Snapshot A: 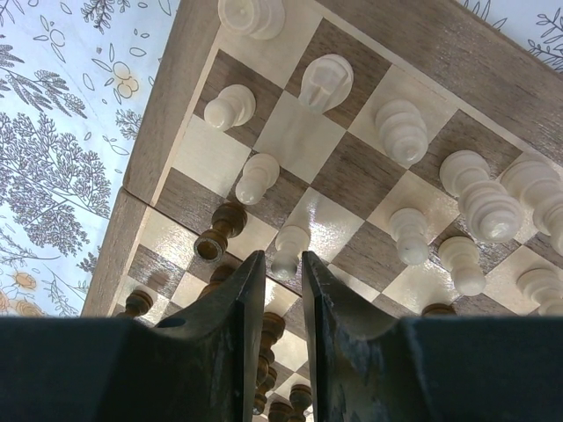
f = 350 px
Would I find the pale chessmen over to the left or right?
right
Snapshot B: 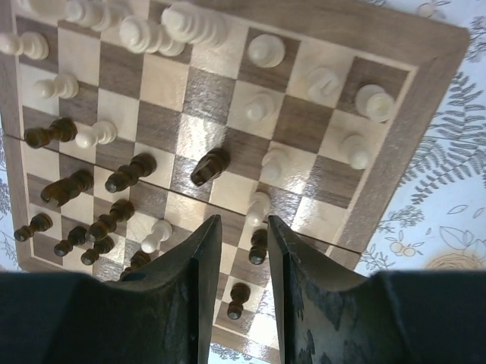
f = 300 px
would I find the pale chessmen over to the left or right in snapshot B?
left
